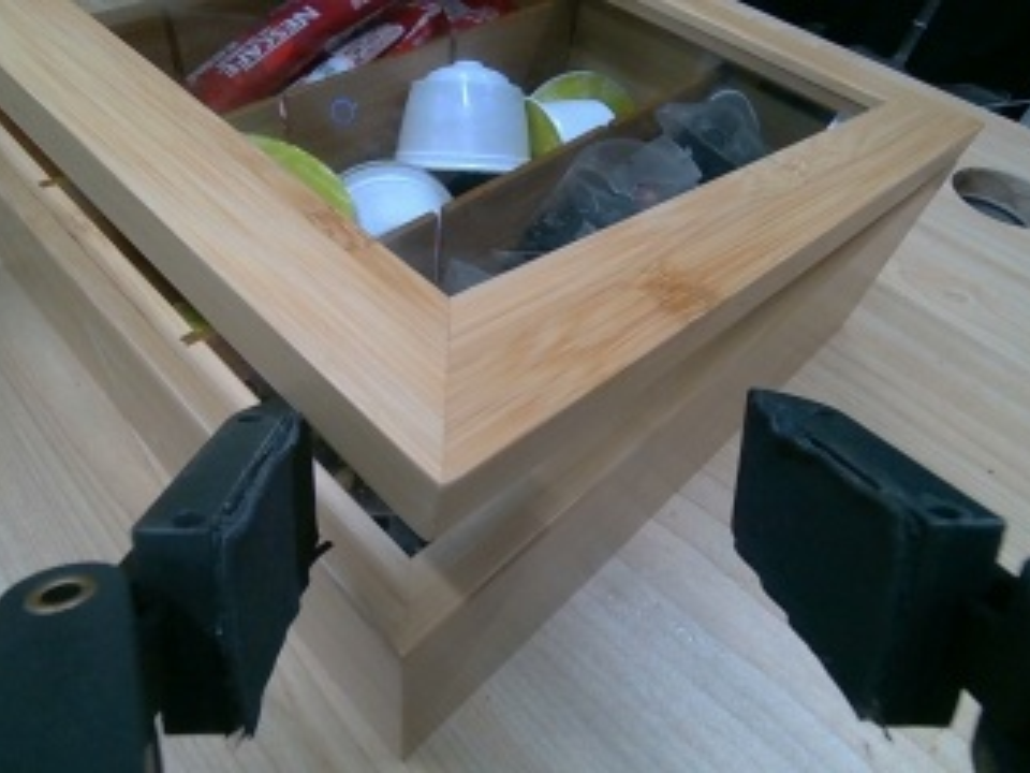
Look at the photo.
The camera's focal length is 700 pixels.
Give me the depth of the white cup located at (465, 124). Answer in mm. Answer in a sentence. From the lens, the white cup located at (465, 124) is about 220 mm away.
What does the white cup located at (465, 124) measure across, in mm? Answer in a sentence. The white cup located at (465, 124) is roughly 39 mm across.
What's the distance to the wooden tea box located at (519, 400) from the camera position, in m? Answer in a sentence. In camera coordinates, the wooden tea box located at (519, 400) has a depth of 0.088 m.
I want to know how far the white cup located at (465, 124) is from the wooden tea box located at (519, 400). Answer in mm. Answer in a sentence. The actual distance between the white cup located at (465, 124) and the wooden tea box located at (519, 400) is close to 158 mm.
